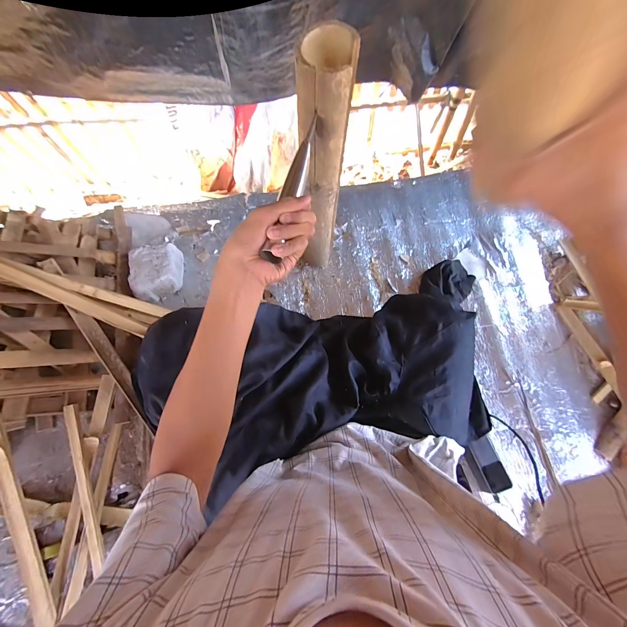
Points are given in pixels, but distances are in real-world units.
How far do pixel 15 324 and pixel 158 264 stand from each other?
315mm

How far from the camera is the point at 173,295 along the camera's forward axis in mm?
804

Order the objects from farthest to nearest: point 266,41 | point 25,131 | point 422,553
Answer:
point 25,131 > point 266,41 > point 422,553

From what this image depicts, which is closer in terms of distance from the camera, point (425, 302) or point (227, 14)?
point (425, 302)

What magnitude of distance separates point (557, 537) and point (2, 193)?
2418 millimetres

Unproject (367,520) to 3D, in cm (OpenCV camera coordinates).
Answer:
(4.7, 18.1, 25.7)

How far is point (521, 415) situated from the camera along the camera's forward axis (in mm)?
710

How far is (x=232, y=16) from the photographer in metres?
0.78

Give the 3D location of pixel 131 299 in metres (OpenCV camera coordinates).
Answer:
(-0.451, -0.034, 0.731)

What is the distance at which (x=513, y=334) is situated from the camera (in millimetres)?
783

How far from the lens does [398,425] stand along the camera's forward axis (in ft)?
1.86

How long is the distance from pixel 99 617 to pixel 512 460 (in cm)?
78.8

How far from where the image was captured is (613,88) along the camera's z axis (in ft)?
0.54

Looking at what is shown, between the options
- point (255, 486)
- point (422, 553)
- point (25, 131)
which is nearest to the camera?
point (422, 553)

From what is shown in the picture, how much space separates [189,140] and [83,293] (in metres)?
0.93

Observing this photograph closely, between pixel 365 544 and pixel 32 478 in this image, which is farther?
pixel 32 478

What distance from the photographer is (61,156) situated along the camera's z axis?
145.6 cm

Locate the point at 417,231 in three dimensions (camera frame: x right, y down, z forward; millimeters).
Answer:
(312, -246, 884)

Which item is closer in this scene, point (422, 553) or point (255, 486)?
point (422, 553)

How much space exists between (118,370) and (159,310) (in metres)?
0.17

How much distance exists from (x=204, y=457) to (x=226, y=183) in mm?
1405

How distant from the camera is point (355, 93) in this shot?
1.29 metres

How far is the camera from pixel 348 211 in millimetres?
903
